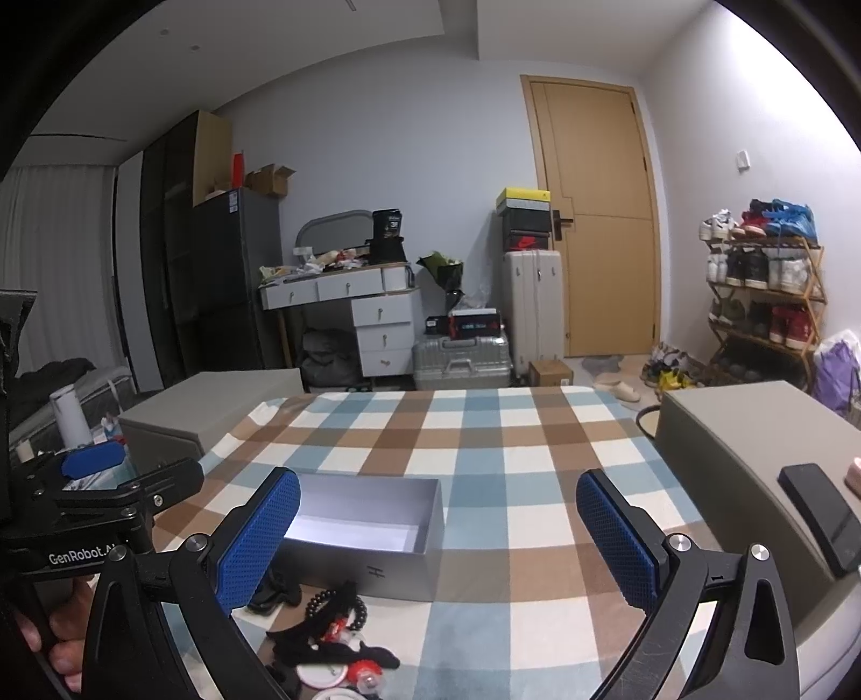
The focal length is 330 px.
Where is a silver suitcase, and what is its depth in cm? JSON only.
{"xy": [477, 363], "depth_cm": 157.4}
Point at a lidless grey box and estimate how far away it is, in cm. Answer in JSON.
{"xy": [369, 531], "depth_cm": 30.9}
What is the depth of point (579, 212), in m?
1.92
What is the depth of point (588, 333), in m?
2.18
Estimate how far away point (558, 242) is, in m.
2.01
